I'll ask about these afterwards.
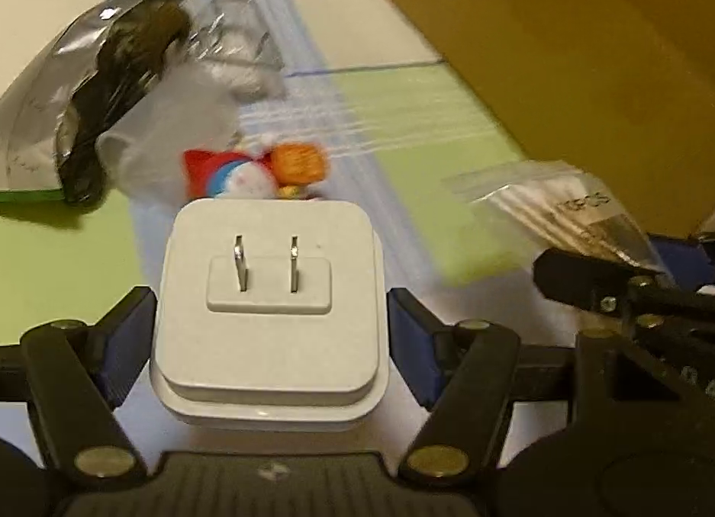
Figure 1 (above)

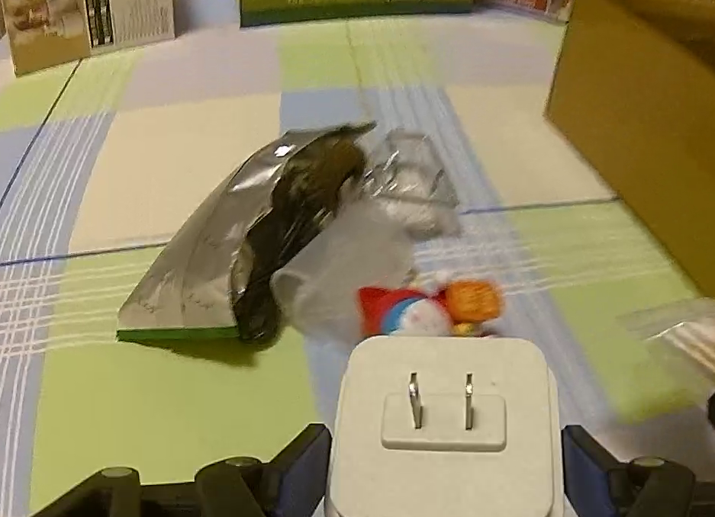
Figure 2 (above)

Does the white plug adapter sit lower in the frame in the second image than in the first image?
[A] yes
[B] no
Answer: A
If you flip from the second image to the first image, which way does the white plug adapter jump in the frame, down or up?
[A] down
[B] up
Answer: B
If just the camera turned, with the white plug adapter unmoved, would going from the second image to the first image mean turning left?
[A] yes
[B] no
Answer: B
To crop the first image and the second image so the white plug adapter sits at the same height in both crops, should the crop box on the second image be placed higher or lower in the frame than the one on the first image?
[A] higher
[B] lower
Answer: B
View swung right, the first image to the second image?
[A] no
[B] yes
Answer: A
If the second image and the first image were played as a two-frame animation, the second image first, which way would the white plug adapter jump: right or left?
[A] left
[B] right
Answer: A
